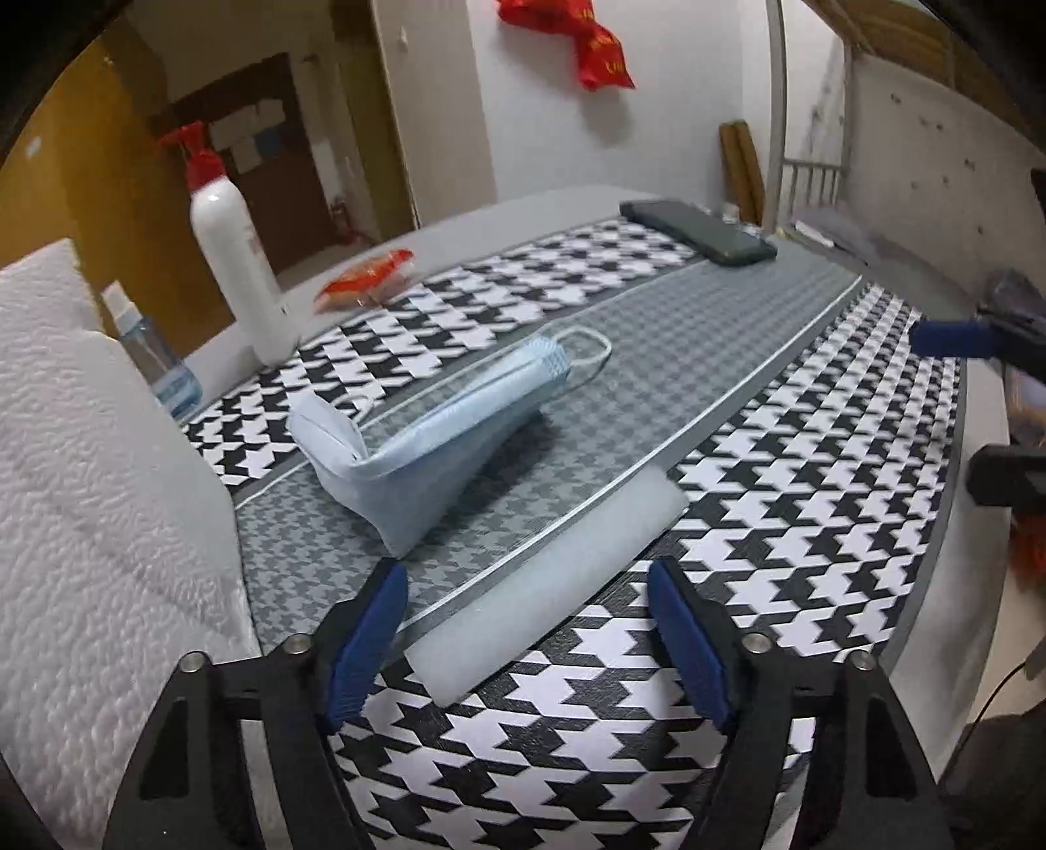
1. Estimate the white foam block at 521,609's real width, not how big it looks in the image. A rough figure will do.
2 cm
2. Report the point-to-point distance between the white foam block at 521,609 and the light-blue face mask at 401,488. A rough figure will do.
5 cm
